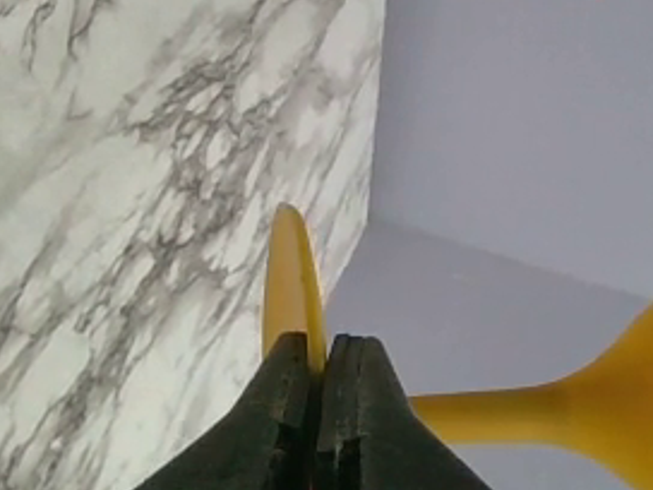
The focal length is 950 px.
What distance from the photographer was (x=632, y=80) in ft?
2.51

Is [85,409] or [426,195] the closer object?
[85,409]

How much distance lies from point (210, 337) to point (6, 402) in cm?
21.8

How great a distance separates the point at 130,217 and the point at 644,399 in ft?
1.03

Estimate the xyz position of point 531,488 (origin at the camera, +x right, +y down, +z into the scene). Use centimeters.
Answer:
(17.6, 20.9, 80.5)

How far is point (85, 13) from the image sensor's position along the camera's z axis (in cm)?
34.9

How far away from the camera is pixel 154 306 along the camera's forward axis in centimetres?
49.7

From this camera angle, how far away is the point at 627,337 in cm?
17.2

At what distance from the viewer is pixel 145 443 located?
1.780 feet

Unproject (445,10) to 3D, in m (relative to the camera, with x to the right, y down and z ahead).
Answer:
(0.099, -0.195, 0.782)

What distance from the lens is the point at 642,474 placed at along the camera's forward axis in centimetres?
16.1

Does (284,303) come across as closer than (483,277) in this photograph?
Yes

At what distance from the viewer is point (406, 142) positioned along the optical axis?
0.90m

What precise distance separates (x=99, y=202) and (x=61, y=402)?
3.67 inches

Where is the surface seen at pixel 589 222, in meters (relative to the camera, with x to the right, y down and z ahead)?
(0.252, -0.022, 0.894)

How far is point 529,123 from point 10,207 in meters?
0.58

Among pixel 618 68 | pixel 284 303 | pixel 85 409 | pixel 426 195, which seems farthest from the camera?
pixel 426 195

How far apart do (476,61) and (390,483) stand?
75.3 centimetres

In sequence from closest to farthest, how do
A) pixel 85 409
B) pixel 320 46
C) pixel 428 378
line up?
pixel 85 409 → pixel 320 46 → pixel 428 378

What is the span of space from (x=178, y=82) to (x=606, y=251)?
58.7 cm

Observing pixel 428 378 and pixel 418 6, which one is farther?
pixel 428 378

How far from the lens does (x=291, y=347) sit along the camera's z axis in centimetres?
13.3

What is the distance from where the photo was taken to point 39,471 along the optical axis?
1.406 ft
